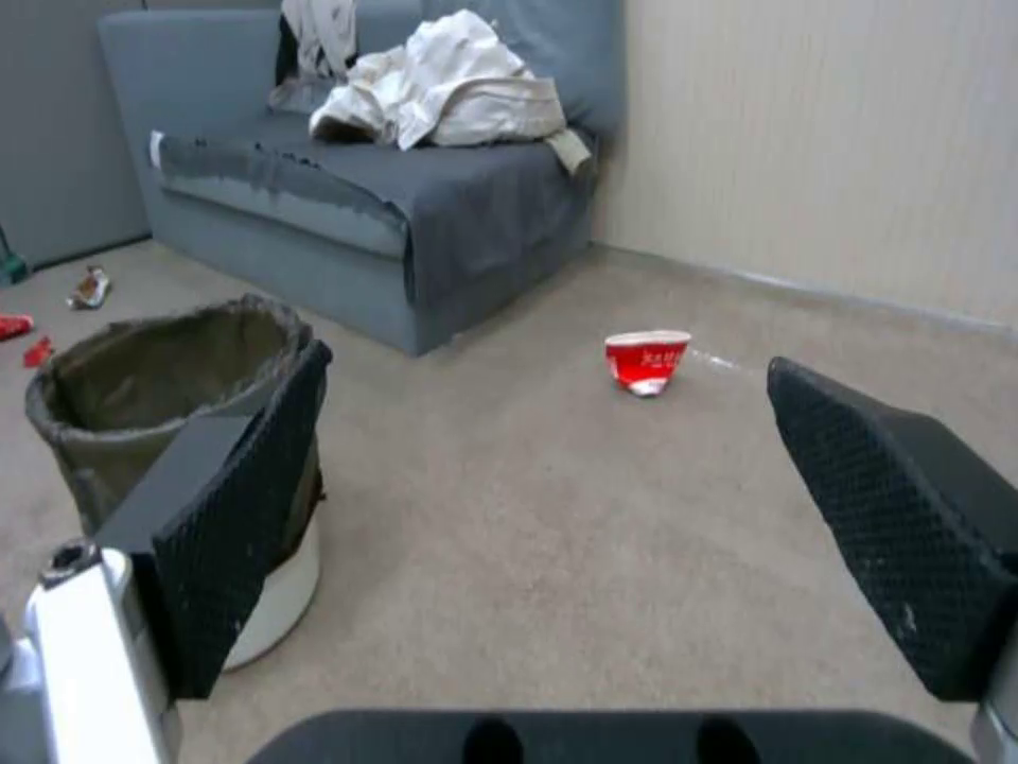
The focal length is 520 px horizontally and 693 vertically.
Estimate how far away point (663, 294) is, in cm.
134.1
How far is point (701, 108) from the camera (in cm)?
134.1
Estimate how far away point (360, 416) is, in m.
0.963
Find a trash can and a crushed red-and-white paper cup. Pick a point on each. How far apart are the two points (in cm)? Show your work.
Trash can: pixel (107, 404), depth ≈ 58.1 cm
Crushed red-and-white paper cup: pixel (645, 359), depth ≈ 96.5 cm
Offset in the image plane ≈ 70.5 cm
Depth offset = 96.5 − 58.1 = 38.4 cm
Straight-line distance = √(offset in the image plane² + depth offset²) = √(70.5² + 38.4²) = 80.3 cm
